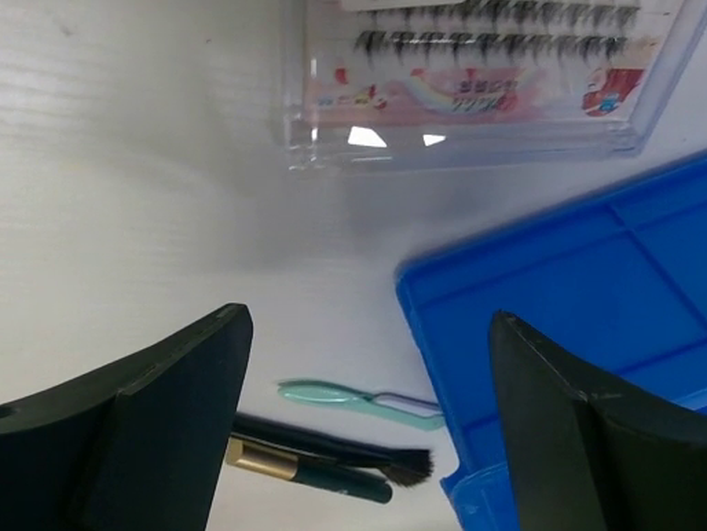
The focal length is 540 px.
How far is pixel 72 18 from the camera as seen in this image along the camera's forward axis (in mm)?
122

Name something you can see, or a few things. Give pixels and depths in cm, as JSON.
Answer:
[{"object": "black brush", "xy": [347, 453], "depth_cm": 29.7}, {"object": "gold-banded pencil", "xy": [306, 469], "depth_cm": 29.3}, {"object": "white lash card", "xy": [498, 47], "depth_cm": 14.6}]

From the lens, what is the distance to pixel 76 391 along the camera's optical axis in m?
0.09

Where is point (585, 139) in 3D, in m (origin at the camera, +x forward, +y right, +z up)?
(0.177, 0.078, 0.042)

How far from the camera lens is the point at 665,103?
173 millimetres

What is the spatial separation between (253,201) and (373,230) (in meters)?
0.04

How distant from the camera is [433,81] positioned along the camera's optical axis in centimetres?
15.0

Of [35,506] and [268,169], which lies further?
[268,169]

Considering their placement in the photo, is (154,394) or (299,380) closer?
(154,394)

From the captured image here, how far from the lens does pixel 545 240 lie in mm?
191

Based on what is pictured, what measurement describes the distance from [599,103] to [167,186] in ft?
0.44

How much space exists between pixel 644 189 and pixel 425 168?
0.09m

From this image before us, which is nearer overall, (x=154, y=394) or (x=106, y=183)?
(x=154, y=394)

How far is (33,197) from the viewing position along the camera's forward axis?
152 mm

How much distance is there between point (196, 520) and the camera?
4.54 inches

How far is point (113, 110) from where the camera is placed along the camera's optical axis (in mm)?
138

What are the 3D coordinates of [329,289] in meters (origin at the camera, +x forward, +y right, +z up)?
(0.204, -0.009, -0.009)
